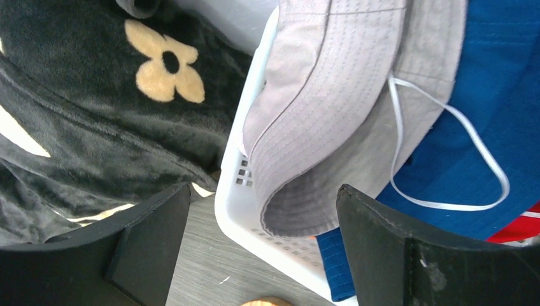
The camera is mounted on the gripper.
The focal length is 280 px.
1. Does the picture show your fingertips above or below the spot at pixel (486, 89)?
below
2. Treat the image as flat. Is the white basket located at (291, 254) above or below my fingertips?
below
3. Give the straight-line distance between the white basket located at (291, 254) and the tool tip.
114 millimeters
